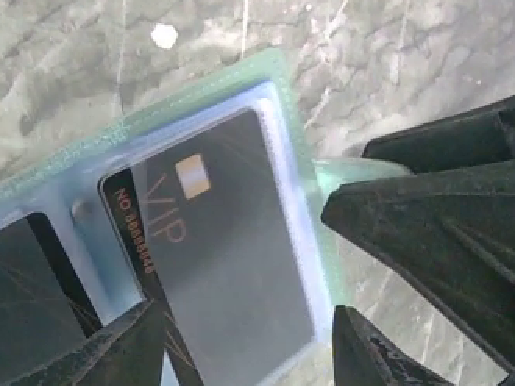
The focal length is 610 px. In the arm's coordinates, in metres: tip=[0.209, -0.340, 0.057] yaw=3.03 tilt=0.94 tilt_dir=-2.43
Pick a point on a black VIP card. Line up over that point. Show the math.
Black VIP card: pixel (198, 211)
Going straight down, the gripper lands at: (188, 288)
Offset right in the image: about 0.005 m
Offset up in the image: about 0.023 m
Image right, in the arm's axes = (cos(yaw), sin(yaw)) = (cos(3.03), sin(3.03)) = (-0.994, 0.111)
Image up, in the arm's axes = (-sin(yaw), cos(yaw)) = (-0.111, -0.994)
Move = offset right * image right + offset up * image up = 0.005 * (-0.994, 0.111) + 0.023 * (-0.111, -0.994) = (-0.008, -0.022) m
Target = tip + move = (0.209, -0.340) + (-0.008, -0.022) = (0.201, -0.362) m
Length of the move = sqrt((-0.008)^2 + (-0.022)^2) = 0.023 m
Lined up before the move (within 0.02 m)? 0.023 >= 0.02, so no
